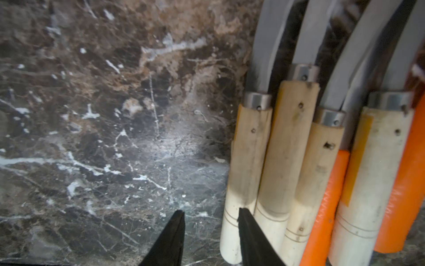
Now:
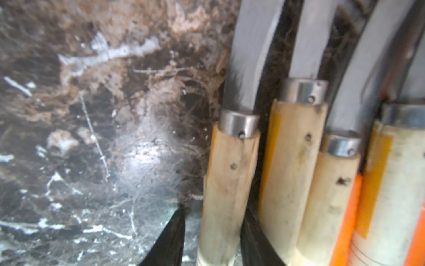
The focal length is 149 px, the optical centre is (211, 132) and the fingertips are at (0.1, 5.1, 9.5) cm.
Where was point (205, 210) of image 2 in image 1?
[232, 165]
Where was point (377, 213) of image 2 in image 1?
[357, 182]
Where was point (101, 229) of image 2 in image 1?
[146, 178]
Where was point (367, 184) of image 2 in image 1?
[353, 158]
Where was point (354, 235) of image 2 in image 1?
[339, 204]
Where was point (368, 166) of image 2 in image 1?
[355, 143]
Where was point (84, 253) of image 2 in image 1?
[130, 198]
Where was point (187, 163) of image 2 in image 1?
[215, 131]
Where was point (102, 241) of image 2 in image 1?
[144, 189]
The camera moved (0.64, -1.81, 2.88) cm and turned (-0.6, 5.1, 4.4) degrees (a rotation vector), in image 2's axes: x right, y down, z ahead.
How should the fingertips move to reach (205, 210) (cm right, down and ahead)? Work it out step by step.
Same point in image 1: (232, 165)
Lens distortion: small
With the camera's turn undone = (232, 165) rotated by (0.6, -5.1, -4.4) degrees = (221, 162)
Parallax in y = 162 − 210 = -48 px
Pixels from centre = 162 − 132 = 30 px
Depth = (focal length × move down − pixels from centre × move ahead) / parallax = (149 × (-1.81) − 30 × 2.88) / (-48) = (-269.69 − 86.4) / (-48) = -356.09 / (-48) = 7.4 cm
Right of the camera ≈ -0.3 cm
Down from the camera ≈ 3.6 cm
From the fingertips = (right, down, depth) − fingertips = (-0.3, 3.6, 7.4) − (0.1, 5.1, 9.5) = (-0.4, -1.5, -2.1) cm
Would closing now pinch that exact spot? no
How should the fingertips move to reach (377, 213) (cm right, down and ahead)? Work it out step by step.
Same point in image 1: (357, 182)
Lens distortion: small
With the camera's turn undone = (357, 182) rotated by (0.6, -5.1, -4.4) degrees = (336, 167)
Parallax in y = 167 − 213 = -46 px
Pixels from centre = 167 − 132 = 35 px
Depth = (focal length × move down − pixels from centre × move ahead) / parallax = (149 × (-1.81) − 35 × 2.88) / (-46) = (-269.69 − 100.8) / (-46) = -370.49 / (-46) = 8.1 cm
Right of the camera ≈ 9.0 cm
Down from the camera ≈ 4.1 cm
From the fingertips = (right, down, depth) − fingertips = (9.0, 4.1, 8.1) − (0.1, 5.1, 9.5) = (8.9, -1.0, -1.4) cm
Would closing now pinch that exact spot? no
